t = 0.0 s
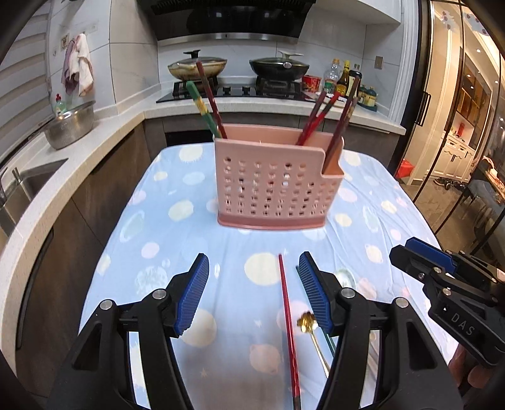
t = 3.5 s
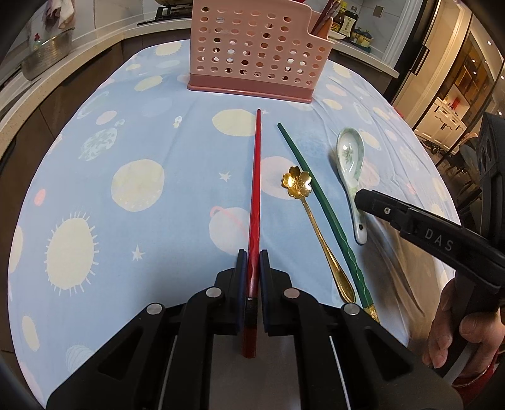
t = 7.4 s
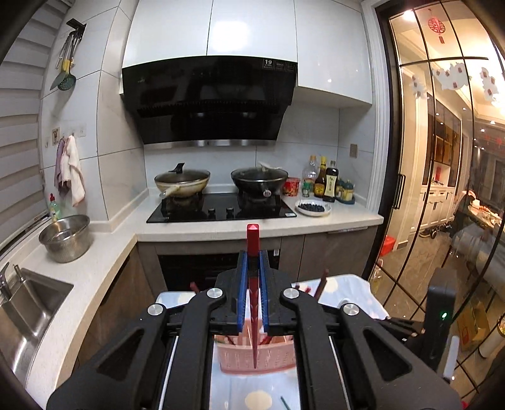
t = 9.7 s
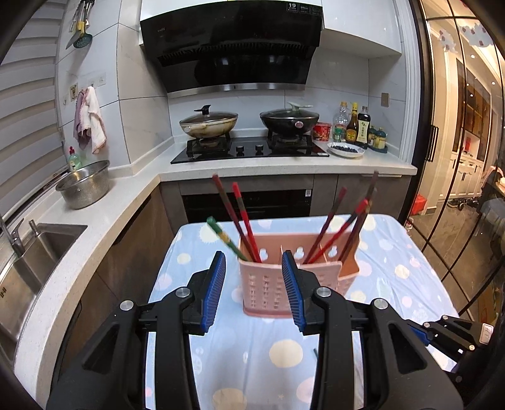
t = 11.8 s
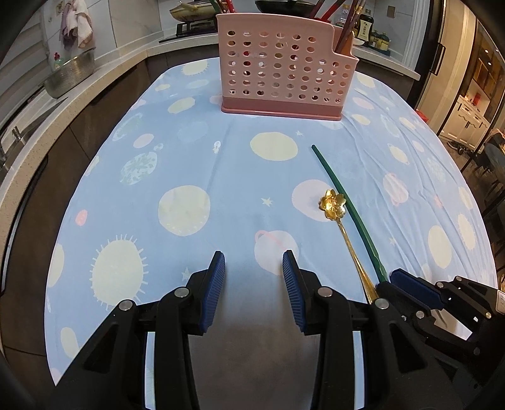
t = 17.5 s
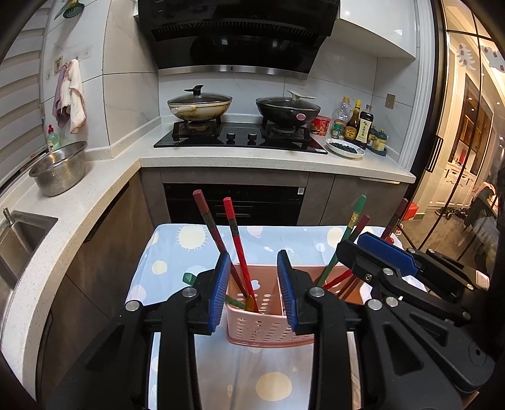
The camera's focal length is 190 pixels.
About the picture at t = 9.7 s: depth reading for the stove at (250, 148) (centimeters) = 97.8
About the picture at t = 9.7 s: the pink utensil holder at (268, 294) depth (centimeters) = 26.7
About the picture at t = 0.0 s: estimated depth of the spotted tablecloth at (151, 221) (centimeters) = 30.6
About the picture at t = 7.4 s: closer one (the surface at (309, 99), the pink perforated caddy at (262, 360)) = pink perforated caddy at (262, 360)
